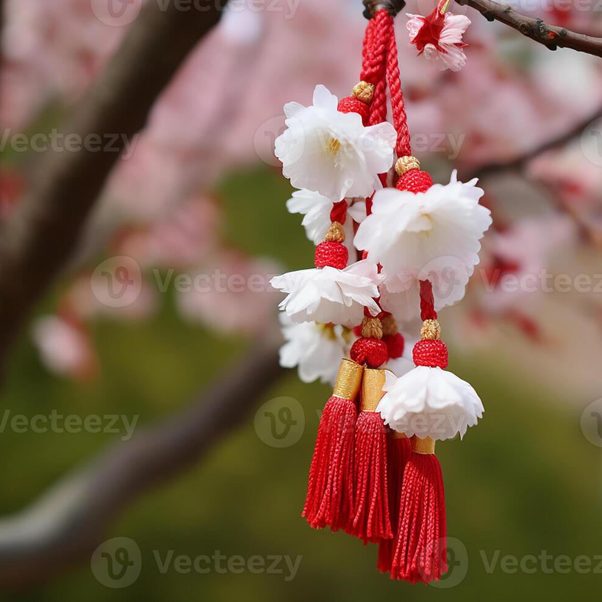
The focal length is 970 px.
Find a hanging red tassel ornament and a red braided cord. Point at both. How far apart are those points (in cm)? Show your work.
Hanging red tassel ornament: at (370, 465), depth: about 28.2 cm
Red braided cord: at (397, 97), depth: about 28.7 cm
Gap in the image plane: about 10.9 cm
Depth gap = 28.7 - 28.2 = 0.5 cm
Distance = sqrt(gap in the image plane^2 + depth gap^2) = sqrt(10.9^2 + 0.5^2) = 10.9 cm
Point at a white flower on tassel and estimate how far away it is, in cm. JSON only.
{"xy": [427, 236], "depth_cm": 26.6}
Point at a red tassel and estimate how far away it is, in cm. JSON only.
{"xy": [334, 453], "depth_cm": 28.6}
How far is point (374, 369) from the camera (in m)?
0.288
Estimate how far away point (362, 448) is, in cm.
28.3
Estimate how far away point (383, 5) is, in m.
0.297
